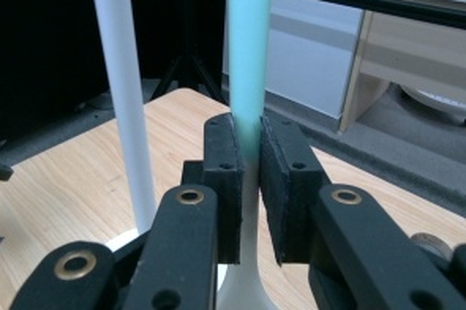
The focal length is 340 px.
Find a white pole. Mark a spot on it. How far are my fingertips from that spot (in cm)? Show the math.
Where the fingertips would meet: at (244, 146), depth ≈ 11.2 cm
White pole: at (116, 30), depth ≈ 18.6 cm
Ahead = object depth - fingertip depth = 18.6 - 11.2 = 7.4 cm
Right of the fingertips ≈ -6.4 cm
Down from the fingertips ≈ -5.7 cm
Straight-line distance = √(ahead² + right² + down²) = √(7.4² + (-6.4)² + (-5.7)²) = 11.3 cm
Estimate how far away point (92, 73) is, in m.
1.68
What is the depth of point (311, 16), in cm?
144.0
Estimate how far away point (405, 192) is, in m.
0.50
